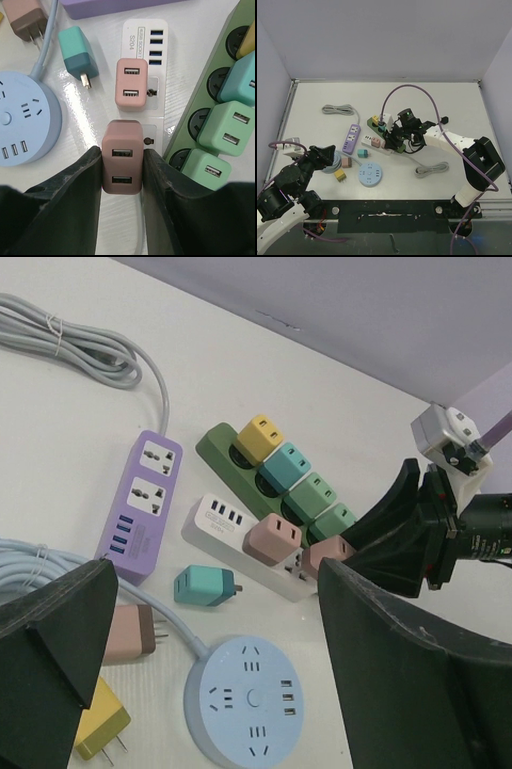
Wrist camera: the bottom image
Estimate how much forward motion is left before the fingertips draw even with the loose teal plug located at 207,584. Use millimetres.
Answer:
107
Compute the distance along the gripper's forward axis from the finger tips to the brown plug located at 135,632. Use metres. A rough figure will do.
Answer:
0.06
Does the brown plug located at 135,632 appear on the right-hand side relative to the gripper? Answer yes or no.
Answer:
No.
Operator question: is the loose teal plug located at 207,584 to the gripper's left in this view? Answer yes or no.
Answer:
Yes.
